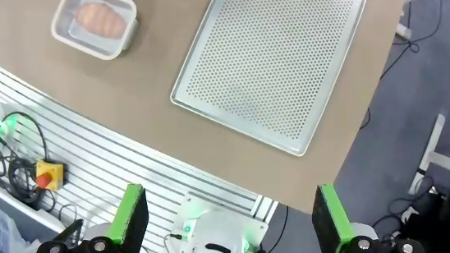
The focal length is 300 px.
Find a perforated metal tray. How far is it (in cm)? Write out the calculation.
Location: (259, 71)
Edge pixels: (205, 15), (338, 73)
Size in pixels = √((338 − 205)² + (73 − 15)²) = 145 px
Physical size ≈ 30.8 cm
Depth = focal length × physical size ÷ size in pixels = 300 × 30.8 ÷ 145 = 63.7 cm
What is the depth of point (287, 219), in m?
1.53
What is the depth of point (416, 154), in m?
1.48
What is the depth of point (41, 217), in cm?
74.7
